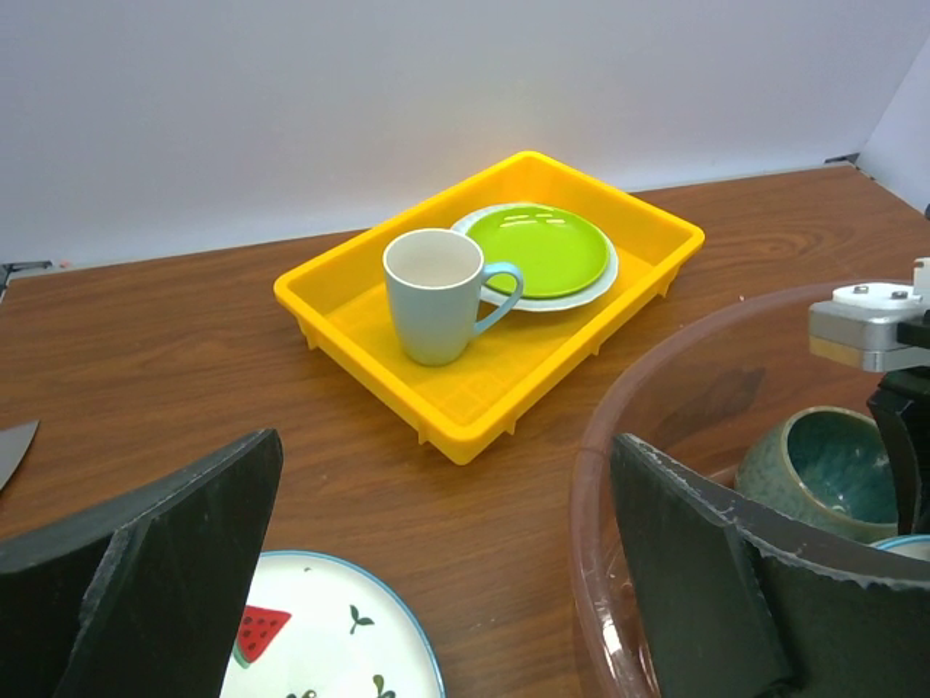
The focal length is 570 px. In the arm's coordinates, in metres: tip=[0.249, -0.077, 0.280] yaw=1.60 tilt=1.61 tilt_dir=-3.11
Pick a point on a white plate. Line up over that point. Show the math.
White plate: pixel (343, 639)
Spot straight below the gripper: below the image
Gap right in the image: about -0.060 m
Gap up in the image: about 0.024 m
Image right, in the arm's axes = (cos(yaw), sin(yaw)) = (cos(1.60), sin(1.60)) = (-0.029, 1.000)
Image up, in the arm's axes = (-sin(yaw), cos(yaw)) = (-1.000, -0.029)
Move = gap right * image right + gap up * image up = -0.060 * (-0.029, 1.000) + 0.024 * (-1.000, -0.029) = (-0.022, -0.061) m
Target = tip + move = (0.249, -0.077) + (-0.022, -0.061) = (0.227, -0.138) m
Distance to move = sqrt((-0.022)^2 + (-0.061)^2) = 0.065 m
Lined up before the move (within 0.02 m)? 0.065 >= 0.02, so no
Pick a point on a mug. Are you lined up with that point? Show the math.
Mug: pixel (438, 269)
Spot straight below the gripper: below the image
Gap right in the image: about -0.016 m
Gap up in the image: about 0.316 m
Image right, in the arm's axes = (cos(yaw), sin(yaw)) = (cos(1.60), sin(1.60)) = (-0.029, 1.000)
Image up, in the arm's axes = (-sin(yaw), cos(yaw)) = (-1.000, -0.029)
Move = gap right * image right + gap up * image up = -0.016 * (-0.029, 1.000) + 0.316 * (-1.000, -0.029) = (-0.316, -0.025) m
Target = tip + move = (0.249, -0.077) + (-0.316, -0.025) = (-0.067, -0.102) m
Distance to move = sqrt((-0.316)^2 + (-0.025)^2) = 0.317 m
Lined up (within 0.02 m)? 0.317 >= 0.02, so no
